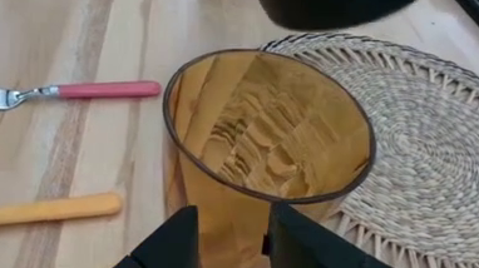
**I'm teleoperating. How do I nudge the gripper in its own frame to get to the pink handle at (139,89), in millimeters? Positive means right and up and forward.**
-60, -28, 292

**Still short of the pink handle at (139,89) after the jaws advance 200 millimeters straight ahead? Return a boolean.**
true

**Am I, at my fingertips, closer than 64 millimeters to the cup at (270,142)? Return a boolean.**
false

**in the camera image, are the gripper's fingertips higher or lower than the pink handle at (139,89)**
lower

